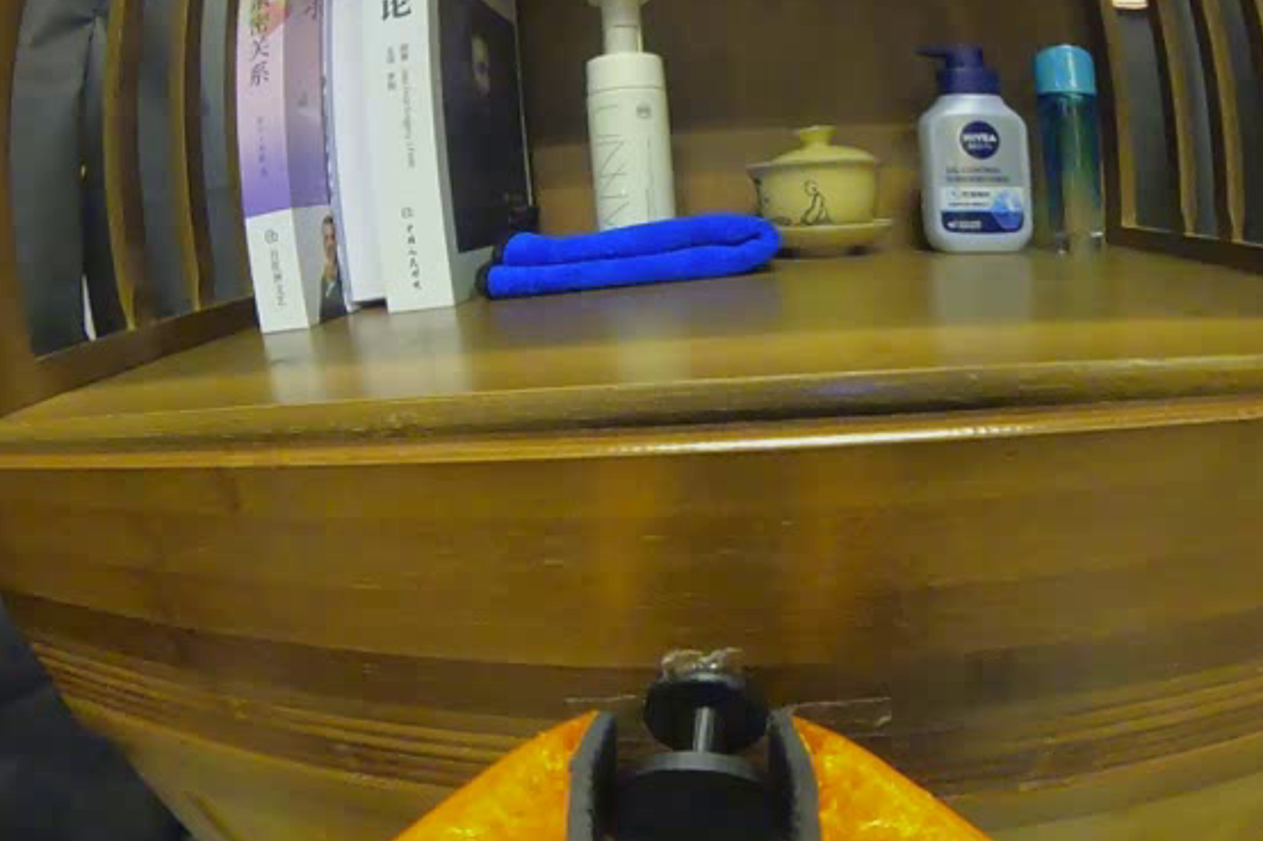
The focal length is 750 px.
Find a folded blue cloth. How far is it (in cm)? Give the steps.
Location: (628, 256)
Endpoints: (489, 268), (780, 239)
Apparent size = √((780 - 489)² + (268 - 239)²) = 292 px
Physical size ≈ 13.4 cm
Distance = focal length · physical size / apparent size = 750 · 13.4 / 292 = 34.4 cm
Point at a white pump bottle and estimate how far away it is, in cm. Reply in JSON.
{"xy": [628, 117], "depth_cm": 36.0}
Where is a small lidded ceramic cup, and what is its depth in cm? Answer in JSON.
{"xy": [819, 183], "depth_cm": 37.6}
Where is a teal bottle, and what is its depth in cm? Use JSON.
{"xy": [1068, 142], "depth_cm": 35.8}
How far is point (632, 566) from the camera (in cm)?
15.6
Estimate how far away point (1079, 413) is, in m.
0.139
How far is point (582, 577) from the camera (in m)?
0.158
